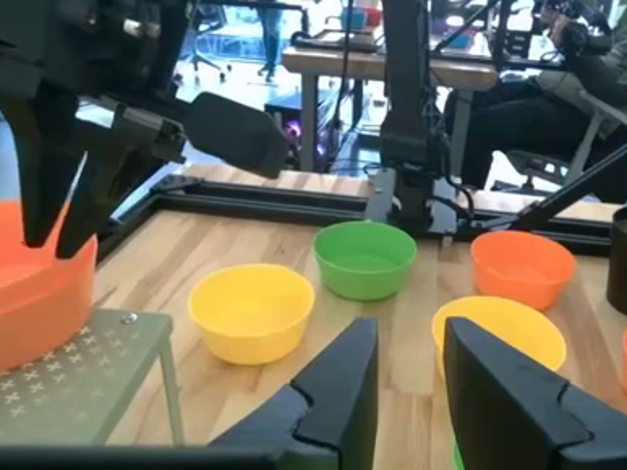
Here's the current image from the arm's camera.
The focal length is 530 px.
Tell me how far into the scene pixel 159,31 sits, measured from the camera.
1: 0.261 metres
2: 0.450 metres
1
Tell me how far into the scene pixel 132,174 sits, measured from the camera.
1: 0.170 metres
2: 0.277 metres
2
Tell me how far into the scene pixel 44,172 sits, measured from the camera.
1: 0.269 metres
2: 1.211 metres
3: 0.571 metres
1
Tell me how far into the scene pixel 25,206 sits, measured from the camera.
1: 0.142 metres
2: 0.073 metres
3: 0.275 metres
3
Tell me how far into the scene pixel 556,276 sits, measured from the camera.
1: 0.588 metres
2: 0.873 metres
1
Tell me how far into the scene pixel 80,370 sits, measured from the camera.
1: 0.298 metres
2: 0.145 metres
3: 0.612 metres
1
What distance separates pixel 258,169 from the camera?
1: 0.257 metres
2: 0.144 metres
1
